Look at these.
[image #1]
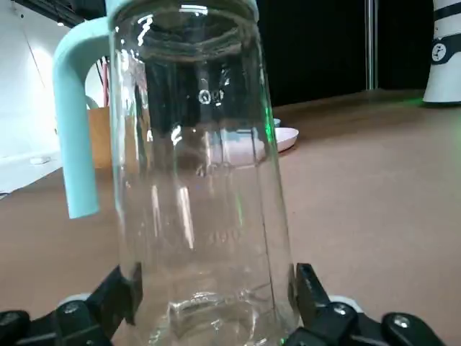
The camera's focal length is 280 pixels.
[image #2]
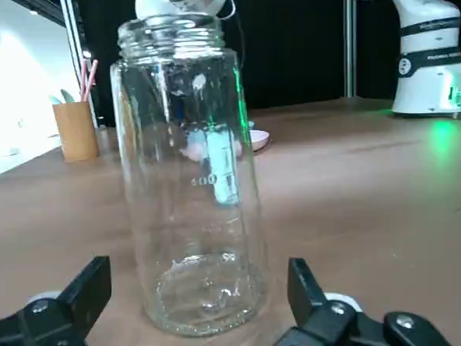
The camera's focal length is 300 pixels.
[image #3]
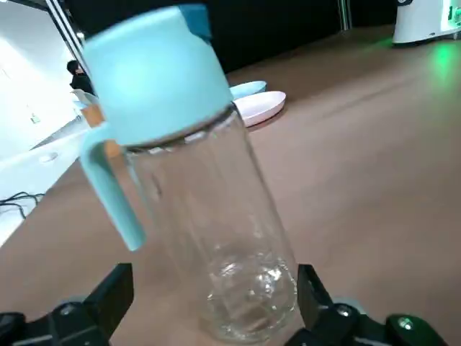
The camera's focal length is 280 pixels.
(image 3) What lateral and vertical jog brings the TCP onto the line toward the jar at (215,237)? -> left 0.0 centimetres; up 1.8 centimetres
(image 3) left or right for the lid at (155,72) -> left
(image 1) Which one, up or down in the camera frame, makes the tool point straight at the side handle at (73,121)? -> up
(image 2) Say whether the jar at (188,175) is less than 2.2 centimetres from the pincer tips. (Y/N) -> N
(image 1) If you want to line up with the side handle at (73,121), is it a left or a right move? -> left
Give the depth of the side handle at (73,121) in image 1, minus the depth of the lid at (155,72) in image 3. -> 3.6 centimetres
